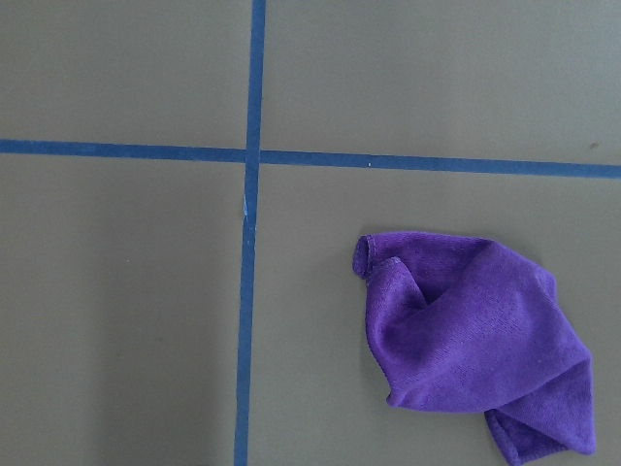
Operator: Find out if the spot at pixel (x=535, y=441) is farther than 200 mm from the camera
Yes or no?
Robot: Yes.
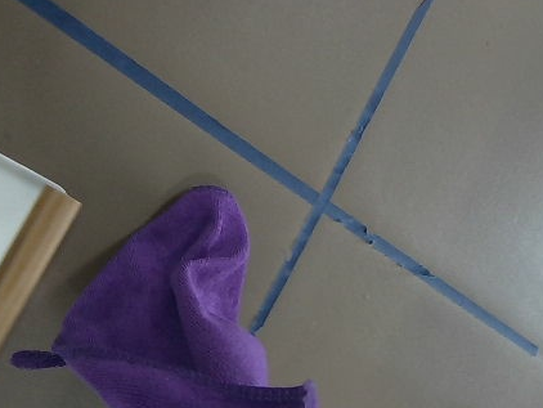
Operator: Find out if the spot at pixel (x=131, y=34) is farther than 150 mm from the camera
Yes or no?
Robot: Yes.
